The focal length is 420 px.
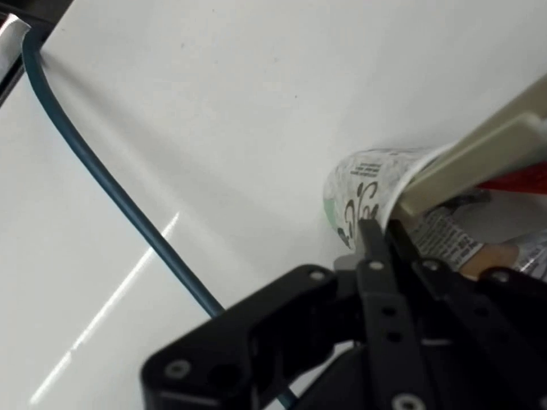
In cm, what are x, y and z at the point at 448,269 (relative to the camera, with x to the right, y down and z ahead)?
(5.3, 1.9, 12.3)

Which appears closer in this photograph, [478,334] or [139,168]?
[478,334]

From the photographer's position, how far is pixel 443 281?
0.116 m

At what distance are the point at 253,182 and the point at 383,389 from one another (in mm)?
242

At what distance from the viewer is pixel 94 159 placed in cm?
24.4

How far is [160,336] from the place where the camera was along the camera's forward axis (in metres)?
0.333

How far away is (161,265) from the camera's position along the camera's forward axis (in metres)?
0.316

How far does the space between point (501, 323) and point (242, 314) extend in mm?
60

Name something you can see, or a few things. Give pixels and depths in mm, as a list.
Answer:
- cup [376, 176]: 190 mm

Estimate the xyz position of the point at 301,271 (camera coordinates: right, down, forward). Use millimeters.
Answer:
(8, 19, 121)

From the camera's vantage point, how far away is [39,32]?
0.892 feet

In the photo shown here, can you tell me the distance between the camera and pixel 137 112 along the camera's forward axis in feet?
0.929

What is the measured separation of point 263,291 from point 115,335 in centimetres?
25.6

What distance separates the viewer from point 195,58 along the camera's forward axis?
27.7cm

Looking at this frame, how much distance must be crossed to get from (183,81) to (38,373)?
9.68 inches

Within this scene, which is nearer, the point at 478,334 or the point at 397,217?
the point at 478,334

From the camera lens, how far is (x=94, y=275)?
31.3 cm

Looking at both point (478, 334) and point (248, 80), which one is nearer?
point (478, 334)
